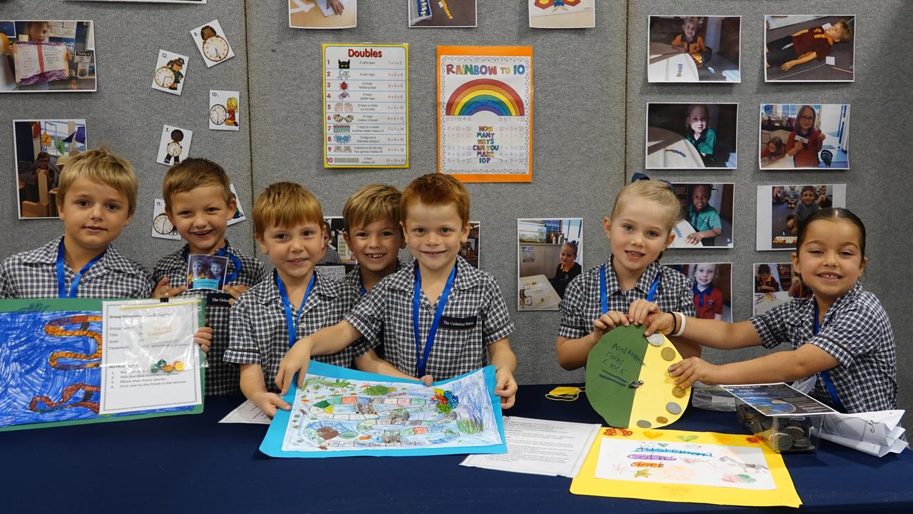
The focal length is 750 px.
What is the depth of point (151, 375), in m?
1.393
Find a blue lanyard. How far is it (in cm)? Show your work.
Location: (434, 324)
Endpoints: (416, 376), (454, 264)
Apparent size = sqrt((454 - 416)**2 + (376 - 264)**2) = 118 px
Physical size ~ 24.5 cm
Depth = focal length * physical size / apparent size = 750 * 24.5 / 118 = 155.7 cm
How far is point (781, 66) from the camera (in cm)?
202.0
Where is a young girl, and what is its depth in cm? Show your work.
Location: (808, 325)
Endpoints: (669, 368), (879, 305)
Apparent size = sqrt((879 - 669)**2 + (368 - 305)**2) = 219 px
Physical size ~ 41.7 cm
Depth = focal length * physical size / apparent size = 750 * 41.7 / 219 = 142.8 cm
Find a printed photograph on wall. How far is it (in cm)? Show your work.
Location: (43, 161)
Endpoints: (28, 218), (55, 120)
Apparent size = sqrt((55 - 28)**2 + (218 - 120)**2) = 102 px
Physical size ~ 26.0 cm
Depth = focal length * physical size / apparent size = 750 * 26.0 / 102 = 191.2 cm
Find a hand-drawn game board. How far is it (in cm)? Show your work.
Location: (386, 416)
Endpoints: (273, 420), (499, 414)
Apparent size = sqrt((499 - 273)**2 + (420 - 414)**2) = 226 px
Physical size ~ 39.5 cm
Depth = focal length * physical size / apparent size = 750 * 39.5 / 226 = 131.1 cm
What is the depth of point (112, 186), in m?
1.578
